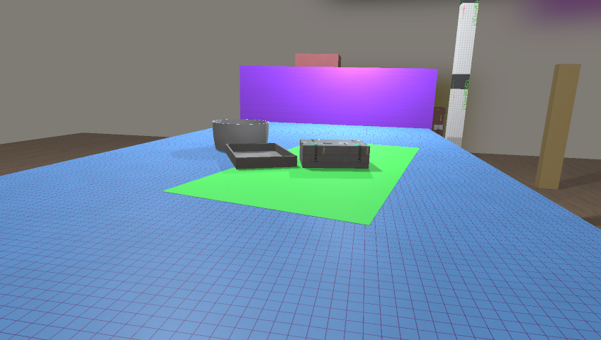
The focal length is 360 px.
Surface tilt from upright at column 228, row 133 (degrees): 3
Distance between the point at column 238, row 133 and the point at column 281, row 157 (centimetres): 18.6
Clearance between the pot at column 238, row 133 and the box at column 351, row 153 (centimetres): 12.9
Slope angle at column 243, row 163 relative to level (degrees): 90
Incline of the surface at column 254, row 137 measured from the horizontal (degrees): 85
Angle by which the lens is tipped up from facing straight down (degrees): 78
